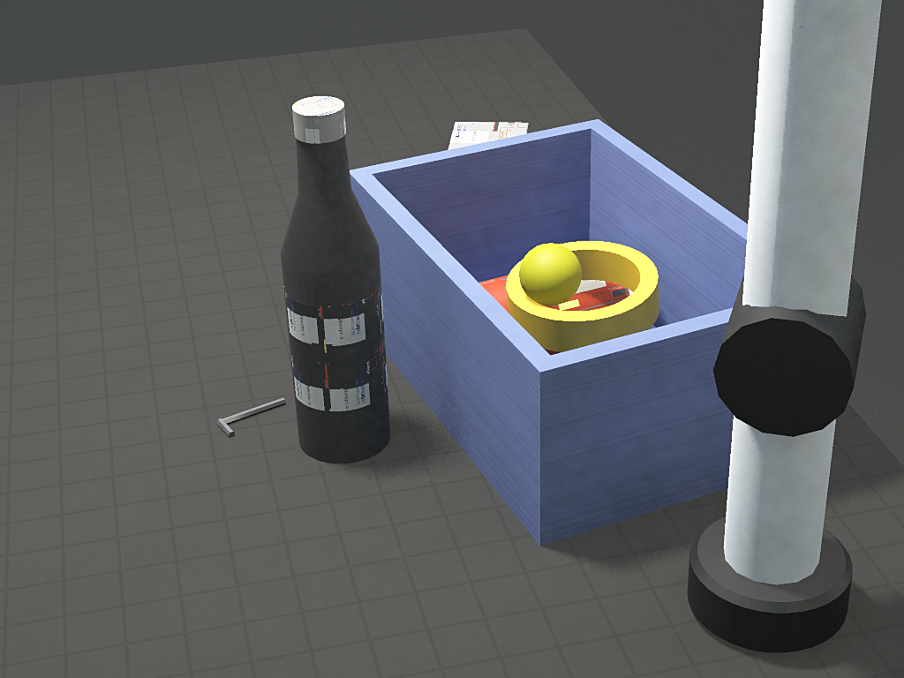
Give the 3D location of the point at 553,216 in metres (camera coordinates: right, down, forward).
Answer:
(0.077, -0.092, 1.142)

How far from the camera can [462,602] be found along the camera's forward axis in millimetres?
848

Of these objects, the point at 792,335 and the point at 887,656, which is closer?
the point at 792,335

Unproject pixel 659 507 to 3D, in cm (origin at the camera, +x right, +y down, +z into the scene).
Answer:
(12.5, 10.1, 91.5)

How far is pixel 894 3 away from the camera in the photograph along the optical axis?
150.50 inches

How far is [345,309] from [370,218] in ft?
0.482

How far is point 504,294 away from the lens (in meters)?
1.020

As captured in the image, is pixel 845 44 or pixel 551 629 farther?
pixel 551 629

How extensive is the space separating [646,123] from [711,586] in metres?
2.491

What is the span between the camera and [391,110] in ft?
4.848

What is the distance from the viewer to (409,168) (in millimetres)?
1071

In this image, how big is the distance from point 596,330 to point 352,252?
16.3cm

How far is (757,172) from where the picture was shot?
700mm

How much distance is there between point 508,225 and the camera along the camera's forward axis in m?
1.128

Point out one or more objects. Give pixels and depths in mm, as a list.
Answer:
- bottle [333, 297]: 906 mm
- hex key [247, 414]: 1015 mm

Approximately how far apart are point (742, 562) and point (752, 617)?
0.096 ft

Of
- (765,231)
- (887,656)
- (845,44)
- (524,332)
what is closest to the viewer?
(845,44)

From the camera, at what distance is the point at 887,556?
0.871m
